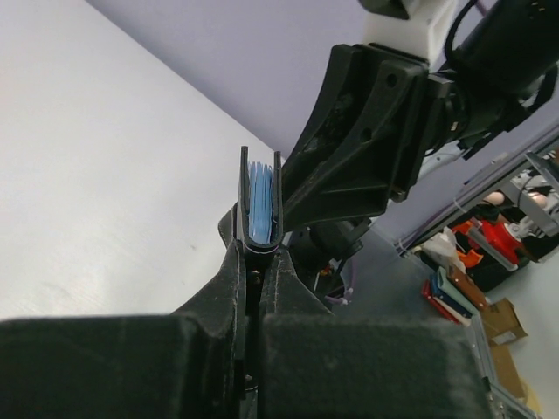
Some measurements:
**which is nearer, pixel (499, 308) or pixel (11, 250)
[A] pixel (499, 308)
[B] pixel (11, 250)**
B

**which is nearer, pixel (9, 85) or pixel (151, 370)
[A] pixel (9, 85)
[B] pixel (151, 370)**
B

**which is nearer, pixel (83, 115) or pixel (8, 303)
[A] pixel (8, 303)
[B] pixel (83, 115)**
A

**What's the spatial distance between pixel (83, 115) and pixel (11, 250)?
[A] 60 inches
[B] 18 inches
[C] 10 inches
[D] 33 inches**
C

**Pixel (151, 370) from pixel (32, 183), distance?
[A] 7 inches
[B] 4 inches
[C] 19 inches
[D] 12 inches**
C

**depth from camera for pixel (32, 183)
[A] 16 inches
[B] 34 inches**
A

